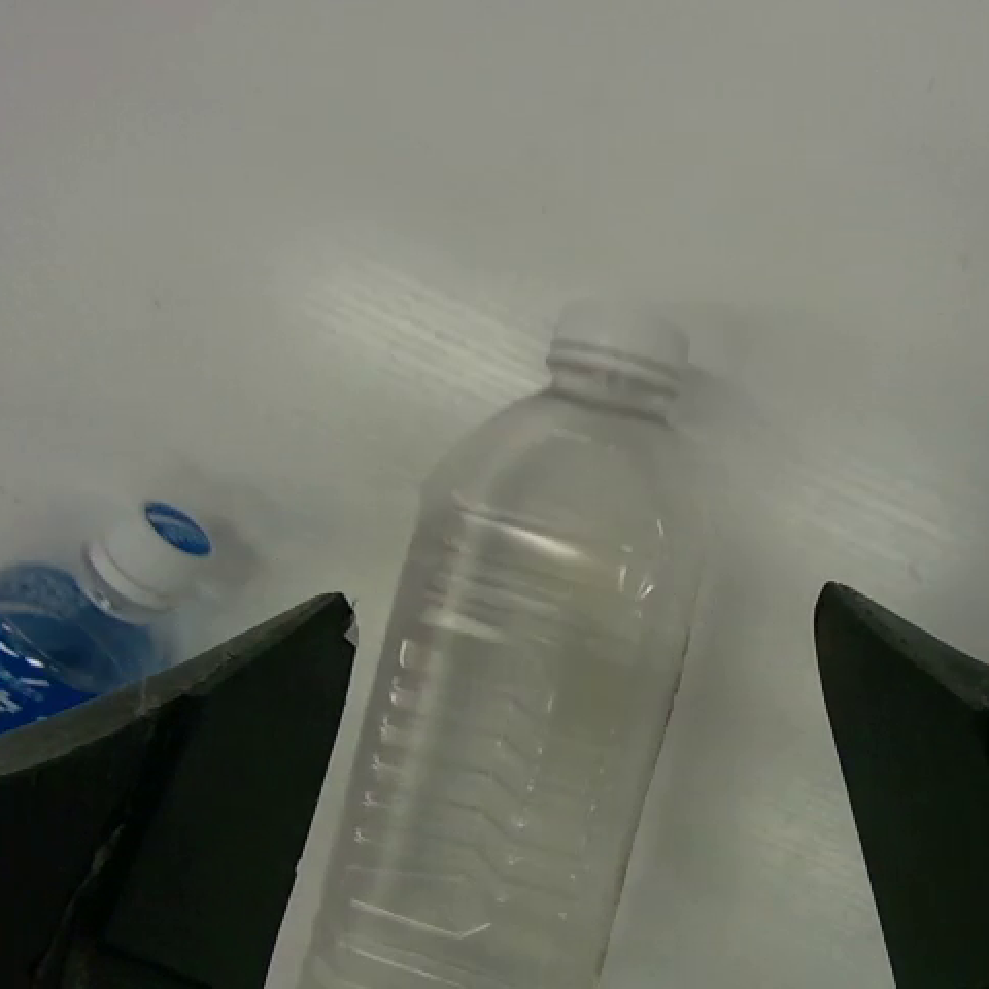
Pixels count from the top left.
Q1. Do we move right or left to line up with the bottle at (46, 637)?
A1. left

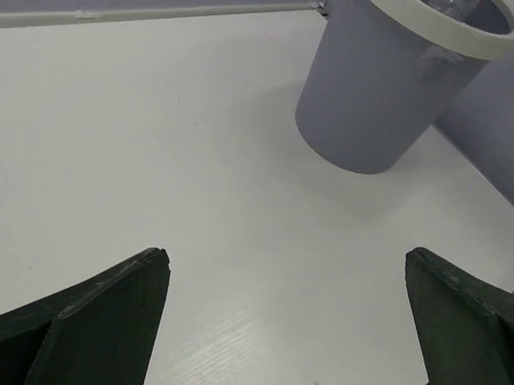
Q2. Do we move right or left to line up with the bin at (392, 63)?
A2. right

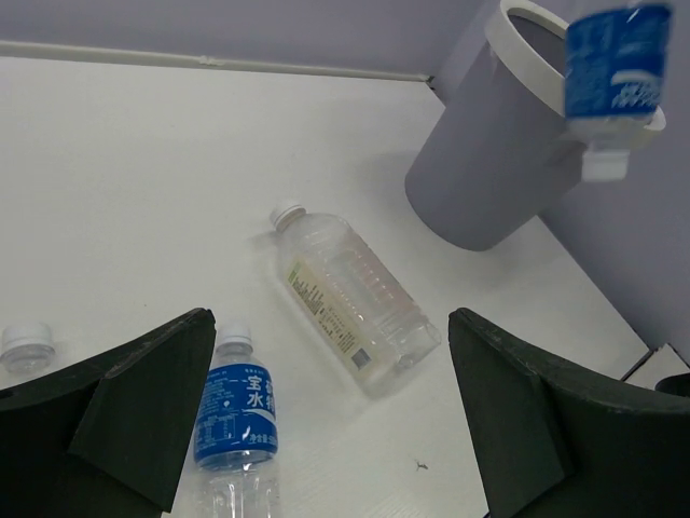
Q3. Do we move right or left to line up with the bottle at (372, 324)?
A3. right

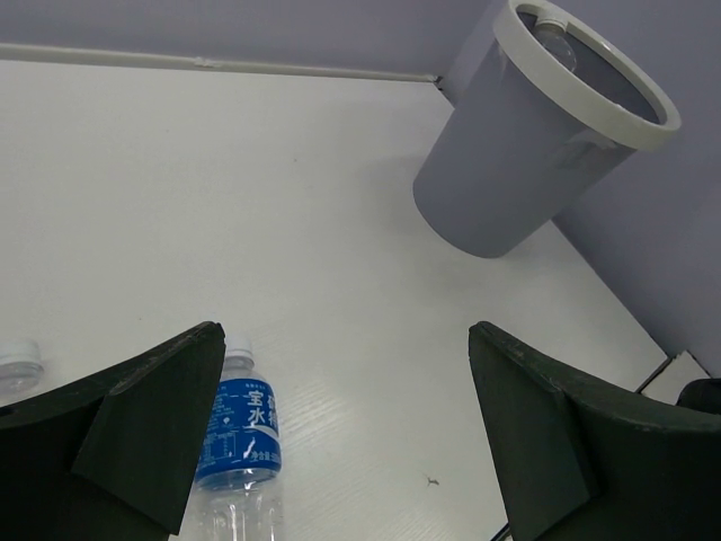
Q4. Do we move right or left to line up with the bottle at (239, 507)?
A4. left

